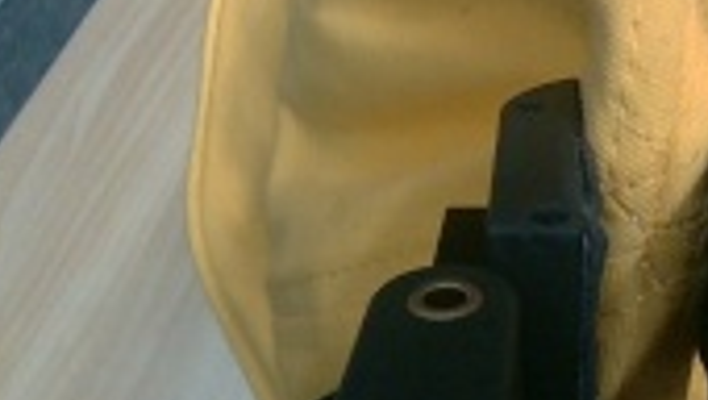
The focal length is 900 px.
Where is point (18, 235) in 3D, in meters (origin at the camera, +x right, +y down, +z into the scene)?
(-0.160, 0.016, 0.492)

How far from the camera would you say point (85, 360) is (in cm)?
46.7

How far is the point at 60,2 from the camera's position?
127.2 cm

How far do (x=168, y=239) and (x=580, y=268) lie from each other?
0.404m

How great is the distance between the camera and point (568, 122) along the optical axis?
9.6 centimetres

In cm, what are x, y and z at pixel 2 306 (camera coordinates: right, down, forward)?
(-16.5, 5.0, 48.6)

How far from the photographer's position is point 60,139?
0.498 metres

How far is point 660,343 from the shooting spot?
0.306 feet

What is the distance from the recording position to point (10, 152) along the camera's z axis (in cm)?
50.4

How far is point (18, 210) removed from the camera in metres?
0.495

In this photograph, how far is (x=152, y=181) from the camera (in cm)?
47.8

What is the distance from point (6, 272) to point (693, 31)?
17.84 inches

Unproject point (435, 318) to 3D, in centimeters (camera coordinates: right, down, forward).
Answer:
(0.7, 0.9, 7.3)

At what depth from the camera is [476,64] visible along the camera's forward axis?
0.143 meters

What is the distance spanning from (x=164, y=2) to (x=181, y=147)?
0.083 meters
